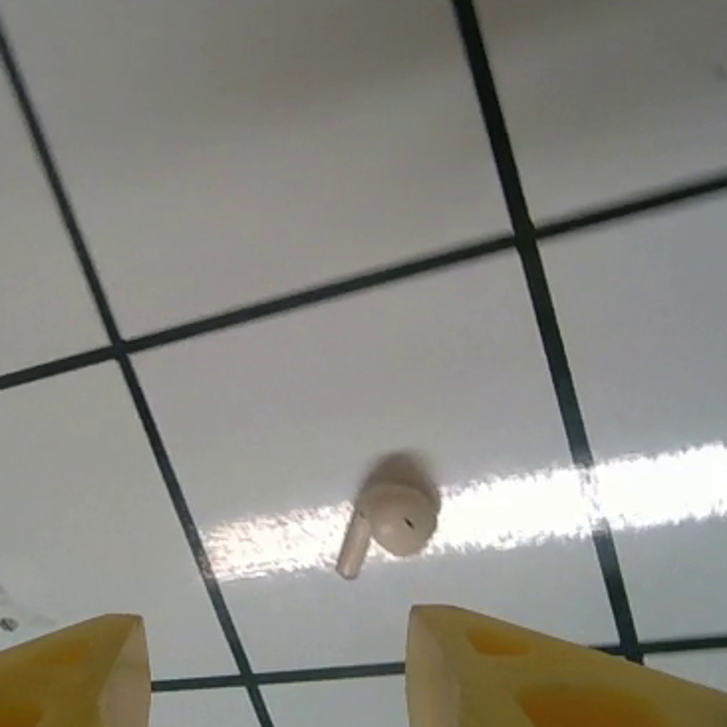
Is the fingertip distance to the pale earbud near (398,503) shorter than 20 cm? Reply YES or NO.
YES
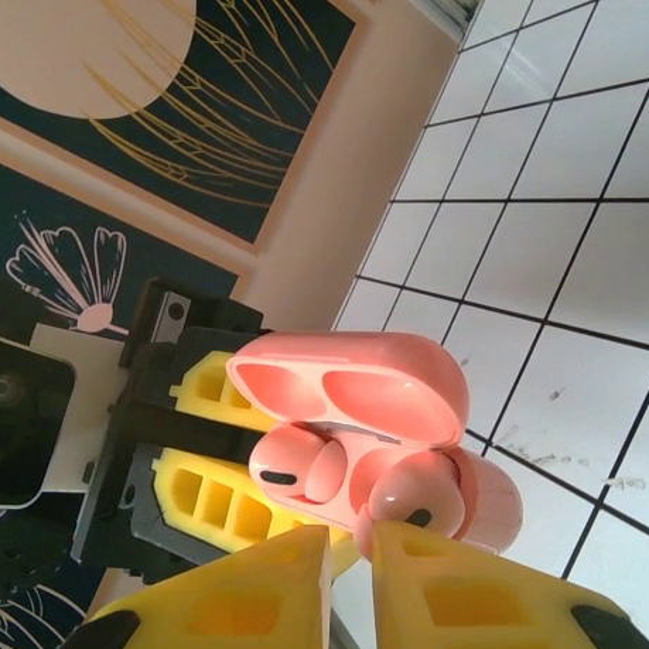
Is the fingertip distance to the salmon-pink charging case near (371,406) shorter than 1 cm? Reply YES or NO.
NO
